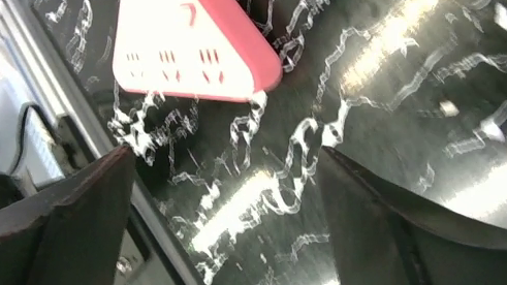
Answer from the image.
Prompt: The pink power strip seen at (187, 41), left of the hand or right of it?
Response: That's left.

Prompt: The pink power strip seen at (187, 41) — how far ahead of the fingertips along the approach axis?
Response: Approx. 12.0 cm.

